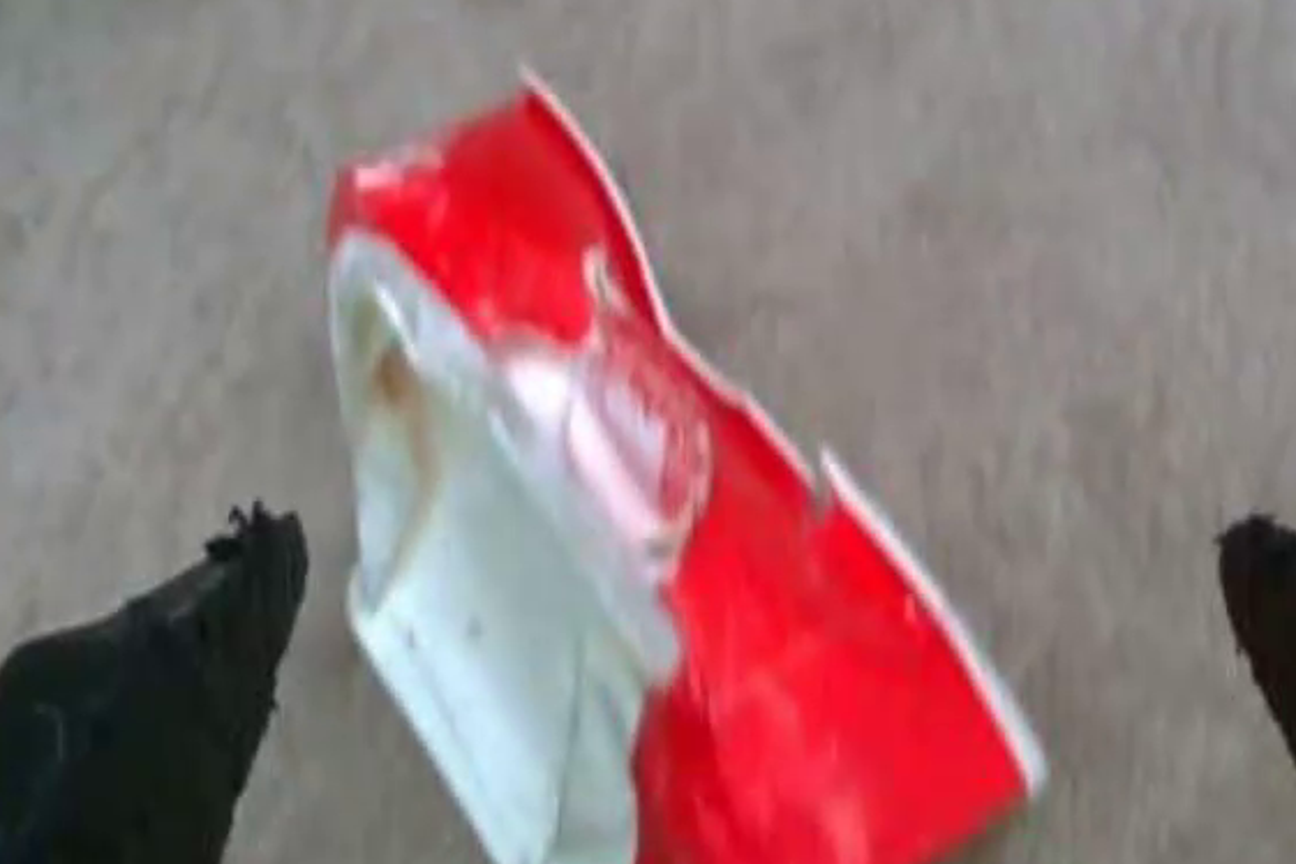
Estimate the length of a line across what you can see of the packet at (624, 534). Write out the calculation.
Actual size: about 8.6 cm
Opposite edges: (393, 696), (777, 427)
Size in the image = sqrt((777 - 393)^2 + (696 - 427)^2) = 469 px
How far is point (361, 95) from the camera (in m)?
0.280
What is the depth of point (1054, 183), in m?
0.272
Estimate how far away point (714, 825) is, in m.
0.182
